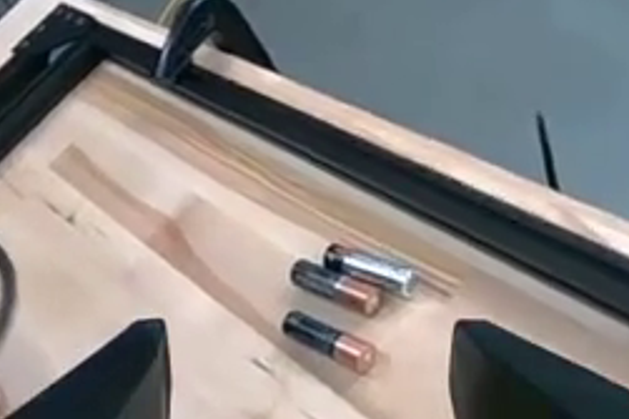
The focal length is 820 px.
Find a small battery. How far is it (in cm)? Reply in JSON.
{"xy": [349, 262], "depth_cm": 40.5}
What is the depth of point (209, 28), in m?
0.568
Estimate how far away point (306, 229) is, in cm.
44.7
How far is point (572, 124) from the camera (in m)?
1.475
